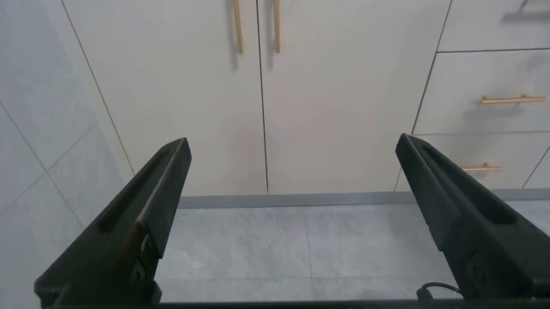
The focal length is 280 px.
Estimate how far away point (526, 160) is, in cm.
85.2
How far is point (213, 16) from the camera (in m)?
0.596
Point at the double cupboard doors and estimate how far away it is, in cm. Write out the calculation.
Location: (257, 86)
Endpoints: (104, 97), (420, 97)
Apparent span = 420 - 104 = 316 px
Actual span ≈ 80.7 cm
Depth = focal length * actual span / apparent span = 280 * 80.7 / 316 = 71.5 cm
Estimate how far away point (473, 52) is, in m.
0.644
